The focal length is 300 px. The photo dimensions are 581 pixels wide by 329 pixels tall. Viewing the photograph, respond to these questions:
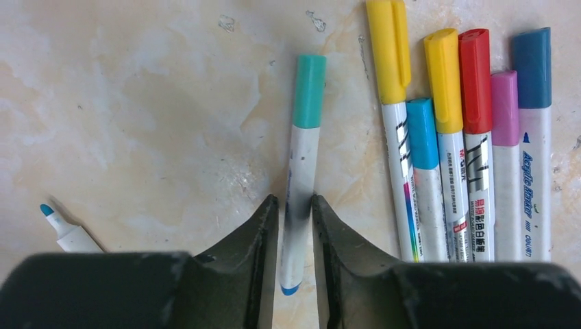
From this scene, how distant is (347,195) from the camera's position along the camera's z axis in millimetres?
150

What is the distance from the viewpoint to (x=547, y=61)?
0.114m

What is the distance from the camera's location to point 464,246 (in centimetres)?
14.3

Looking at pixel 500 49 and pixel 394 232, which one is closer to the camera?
pixel 500 49

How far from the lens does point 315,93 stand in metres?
0.125

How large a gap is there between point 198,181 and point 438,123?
4.62 inches

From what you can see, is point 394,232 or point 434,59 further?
point 394,232

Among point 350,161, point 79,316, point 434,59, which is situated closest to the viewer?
point 79,316

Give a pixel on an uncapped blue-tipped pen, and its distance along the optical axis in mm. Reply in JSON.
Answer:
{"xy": [65, 229], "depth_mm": 158}

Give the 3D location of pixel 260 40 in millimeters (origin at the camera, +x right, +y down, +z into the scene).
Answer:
(-15, -54, 128)

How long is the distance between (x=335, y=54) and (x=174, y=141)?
0.087 m

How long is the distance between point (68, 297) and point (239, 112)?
0.114m

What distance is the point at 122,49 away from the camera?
132 mm

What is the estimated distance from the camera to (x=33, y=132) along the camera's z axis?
0.148 m

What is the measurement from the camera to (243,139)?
0.469 feet

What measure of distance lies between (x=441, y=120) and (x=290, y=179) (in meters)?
0.071

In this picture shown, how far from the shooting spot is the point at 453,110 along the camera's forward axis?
122mm

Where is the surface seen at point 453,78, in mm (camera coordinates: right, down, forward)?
(63, -35, 118)
